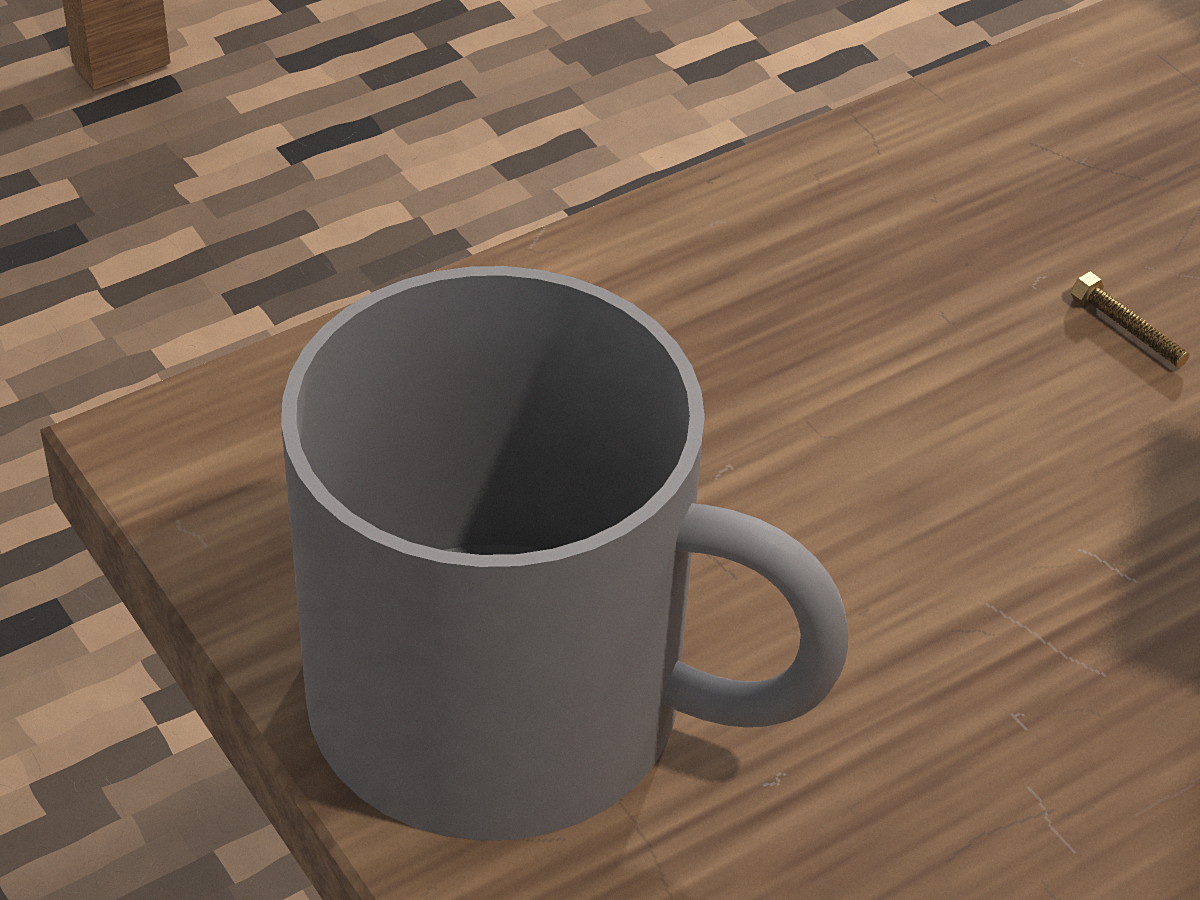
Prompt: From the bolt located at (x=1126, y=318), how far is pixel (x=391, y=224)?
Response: 1271 millimetres.

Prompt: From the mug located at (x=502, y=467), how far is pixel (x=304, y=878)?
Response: 938 millimetres.

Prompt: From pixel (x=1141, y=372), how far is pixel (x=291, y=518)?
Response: 249 millimetres.

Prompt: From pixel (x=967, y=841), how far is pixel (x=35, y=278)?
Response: 1394 millimetres.

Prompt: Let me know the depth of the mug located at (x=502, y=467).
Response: 549 millimetres.

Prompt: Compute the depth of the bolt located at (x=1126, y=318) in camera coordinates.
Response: 629 millimetres.

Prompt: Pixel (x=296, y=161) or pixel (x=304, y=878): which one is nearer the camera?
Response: Pixel (x=304, y=878).

